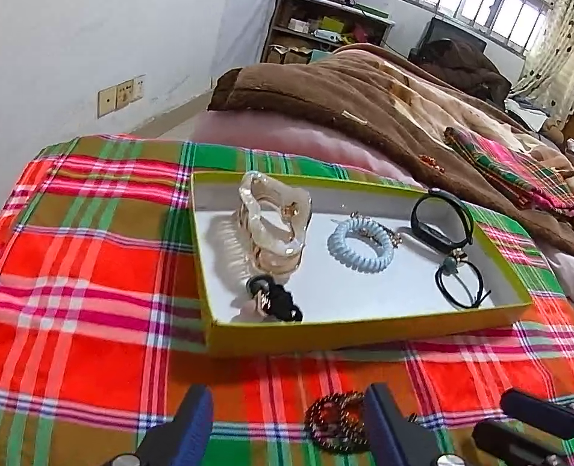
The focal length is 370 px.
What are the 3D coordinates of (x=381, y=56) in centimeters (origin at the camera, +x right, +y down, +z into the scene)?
(45.9, -89.6, 165.8)

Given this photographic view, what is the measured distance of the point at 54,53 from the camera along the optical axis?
0.753 m

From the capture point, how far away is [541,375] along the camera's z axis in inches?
9.64

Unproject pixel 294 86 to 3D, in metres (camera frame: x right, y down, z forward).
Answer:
(0.012, -0.235, 0.560)

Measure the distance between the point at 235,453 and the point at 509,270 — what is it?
29.1 centimetres

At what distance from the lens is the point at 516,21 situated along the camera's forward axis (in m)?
2.003

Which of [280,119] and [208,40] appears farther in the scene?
[208,40]

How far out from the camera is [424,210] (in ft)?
1.232

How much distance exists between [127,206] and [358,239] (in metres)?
0.196

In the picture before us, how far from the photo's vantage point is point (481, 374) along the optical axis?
0.236 meters

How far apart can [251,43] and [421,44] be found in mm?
1134

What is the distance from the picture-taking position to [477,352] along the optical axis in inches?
9.97

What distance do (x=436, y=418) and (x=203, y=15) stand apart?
166.4cm

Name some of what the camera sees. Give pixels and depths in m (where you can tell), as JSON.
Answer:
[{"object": "yellow-green tray", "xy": [352, 332], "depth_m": 0.209}, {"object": "black hair tie", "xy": [461, 283]}, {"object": "black bracelet", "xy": [442, 220]}, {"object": "light blue spiral band", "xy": [361, 244]}, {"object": "small black clip", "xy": [274, 301], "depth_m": 0.223}, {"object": "brown blanket", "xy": [382, 88]}]

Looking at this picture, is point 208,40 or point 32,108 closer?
point 32,108

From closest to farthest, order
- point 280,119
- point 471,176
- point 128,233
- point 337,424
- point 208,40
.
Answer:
1. point 337,424
2. point 128,233
3. point 280,119
4. point 471,176
5. point 208,40

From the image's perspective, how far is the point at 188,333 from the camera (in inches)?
8.07

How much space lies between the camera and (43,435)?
0.426ft
